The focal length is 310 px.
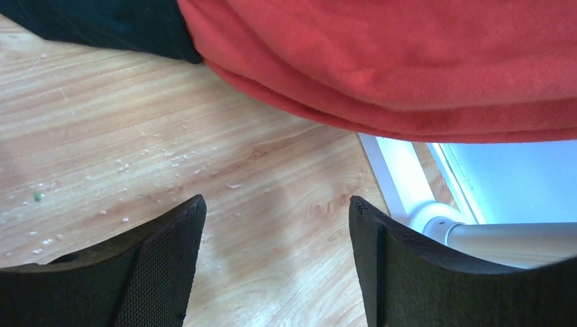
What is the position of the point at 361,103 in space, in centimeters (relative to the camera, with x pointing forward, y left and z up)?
(13.0, -3.1, 2.6)

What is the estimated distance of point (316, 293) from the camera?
20.0 centimetres

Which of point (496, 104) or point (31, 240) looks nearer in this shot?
point (496, 104)

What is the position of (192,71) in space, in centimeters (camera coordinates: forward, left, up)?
(20.4, 6.4, 6.2)

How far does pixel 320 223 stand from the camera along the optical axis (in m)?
0.213

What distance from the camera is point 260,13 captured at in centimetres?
12.3

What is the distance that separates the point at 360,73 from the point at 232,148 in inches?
4.45

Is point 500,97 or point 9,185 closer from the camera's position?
point 500,97

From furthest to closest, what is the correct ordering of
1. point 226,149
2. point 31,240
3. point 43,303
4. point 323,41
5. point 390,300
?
point 226,149 > point 31,240 > point 323,41 > point 390,300 > point 43,303

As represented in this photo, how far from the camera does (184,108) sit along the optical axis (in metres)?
0.197

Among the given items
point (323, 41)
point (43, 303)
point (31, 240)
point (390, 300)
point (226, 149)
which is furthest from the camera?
point (226, 149)

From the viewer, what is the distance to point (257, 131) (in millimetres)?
211

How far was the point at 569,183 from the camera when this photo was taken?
25.8 cm

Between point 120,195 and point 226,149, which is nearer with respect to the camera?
point 120,195

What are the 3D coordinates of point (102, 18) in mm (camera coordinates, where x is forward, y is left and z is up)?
(155, 95, 74)

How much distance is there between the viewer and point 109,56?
187 millimetres

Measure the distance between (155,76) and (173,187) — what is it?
7.3cm

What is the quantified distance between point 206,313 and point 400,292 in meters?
0.131

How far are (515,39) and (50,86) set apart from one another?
0.222m

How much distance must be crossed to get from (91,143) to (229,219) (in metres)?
0.090

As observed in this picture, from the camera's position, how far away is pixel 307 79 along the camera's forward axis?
134 mm

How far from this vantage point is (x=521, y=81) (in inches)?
3.48

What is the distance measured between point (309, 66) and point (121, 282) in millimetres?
94
